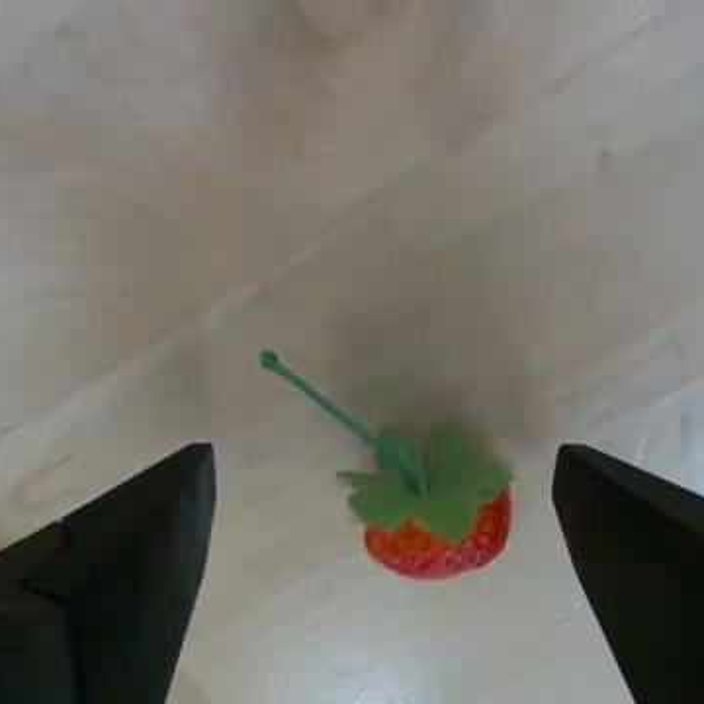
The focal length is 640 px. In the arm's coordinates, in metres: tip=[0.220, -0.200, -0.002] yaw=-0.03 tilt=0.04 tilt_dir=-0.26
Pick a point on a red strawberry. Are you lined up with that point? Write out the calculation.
Red strawberry: pixel (442, 532)
Going straight down, the gripper lands at: (368, 467)
Gap right in the image ≈ 0.012 m
Gap up in the image ≈ -0.009 m
Image right, in the arm's axes = (cos(yaw), sin(yaw)) = (cos(-0.03), sin(-0.03)) = (1.000, -0.030)
Image up, in the arm's axes = (-sin(yaw), cos(yaw)) = (0.030, 1.000)
Move = gap right · image right + gap up · image up = 0.012 · (1.000, -0.030) + (-0.009) · (0.030, 1.000) = (0.012, -0.009) m
Target = tip + move = (0.220, -0.200) + (0.012, -0.009) = (0.232, -0.209) m
Distance to move = √(0.012² + (-0.009)²) = 0.015 m
Lined up (within 0.02 m)? 0.015 < 0.02, so yes
